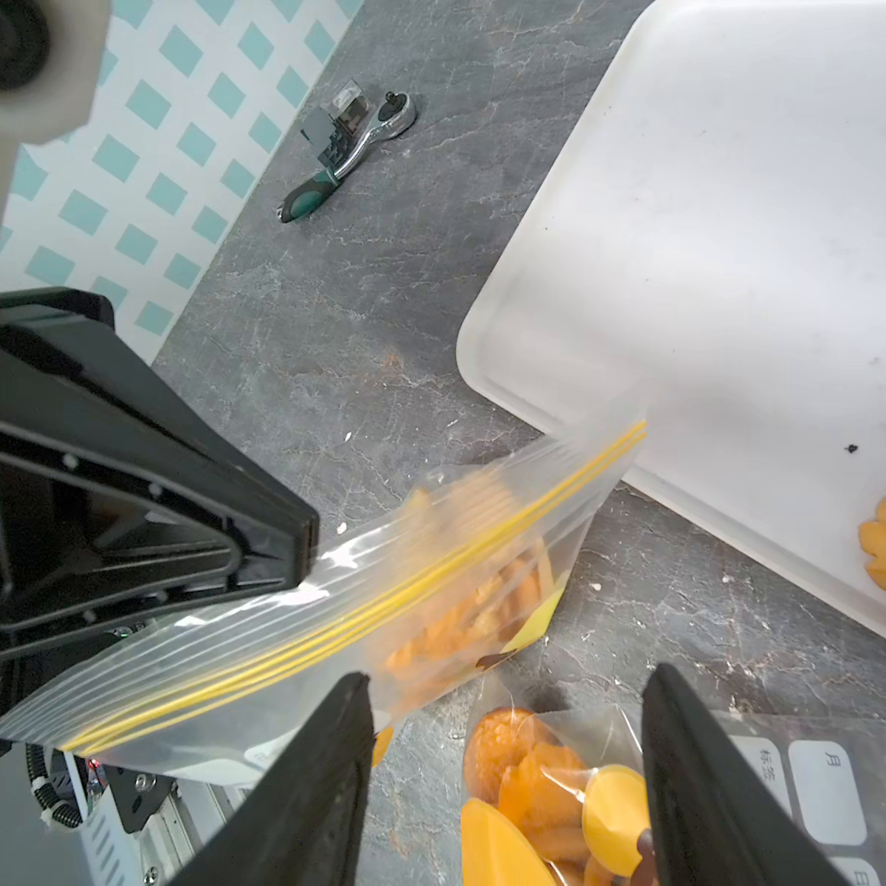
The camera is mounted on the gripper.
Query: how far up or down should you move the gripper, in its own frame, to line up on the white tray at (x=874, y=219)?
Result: up by 2.6 in
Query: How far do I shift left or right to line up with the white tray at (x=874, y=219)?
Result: right by 6.7 in
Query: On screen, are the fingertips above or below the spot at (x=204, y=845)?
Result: above
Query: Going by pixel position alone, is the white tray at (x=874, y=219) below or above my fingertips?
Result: above
